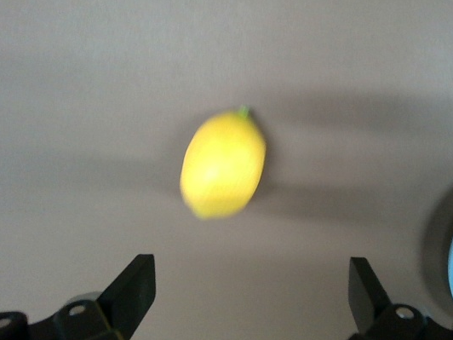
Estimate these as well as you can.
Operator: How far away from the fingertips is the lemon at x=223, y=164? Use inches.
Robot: Roughly 3.7in
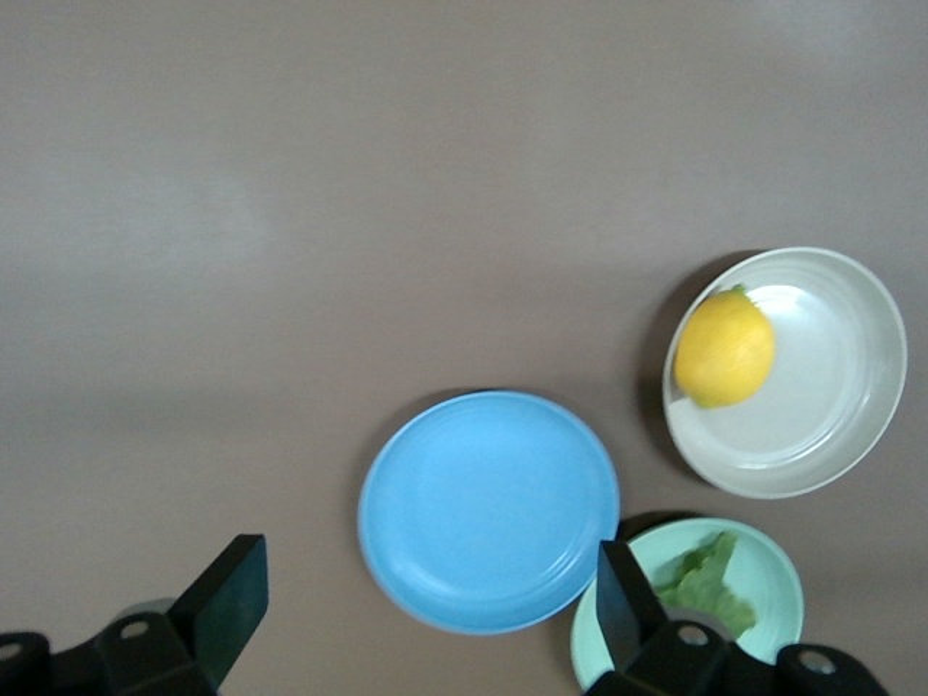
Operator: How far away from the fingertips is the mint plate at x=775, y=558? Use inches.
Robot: Roughly 16.0in
